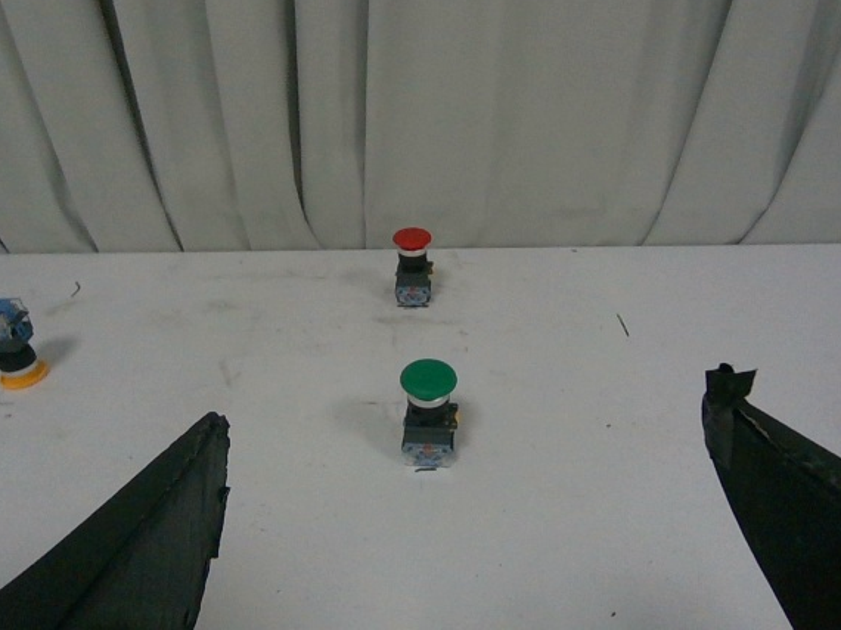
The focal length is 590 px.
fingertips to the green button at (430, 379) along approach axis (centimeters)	23
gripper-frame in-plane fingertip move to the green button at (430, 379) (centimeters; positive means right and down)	(1, 18)
